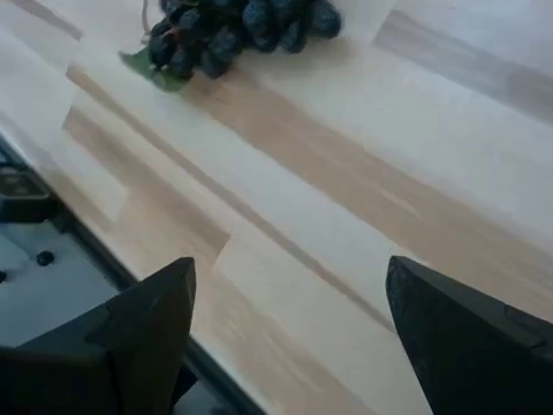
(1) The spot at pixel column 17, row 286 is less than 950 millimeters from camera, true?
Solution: No
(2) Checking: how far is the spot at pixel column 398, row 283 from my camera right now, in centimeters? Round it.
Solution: About 10 centimeters from the camera.
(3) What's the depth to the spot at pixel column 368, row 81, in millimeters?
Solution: The spot at pixel column 368, row 81 sits about 228 millimeters away.
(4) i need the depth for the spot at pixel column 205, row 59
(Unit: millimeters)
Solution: About 244 millimeters.
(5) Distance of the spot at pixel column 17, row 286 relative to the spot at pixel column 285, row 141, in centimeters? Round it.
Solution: About 255 centimeters.
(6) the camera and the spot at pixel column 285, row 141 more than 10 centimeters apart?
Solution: Yes
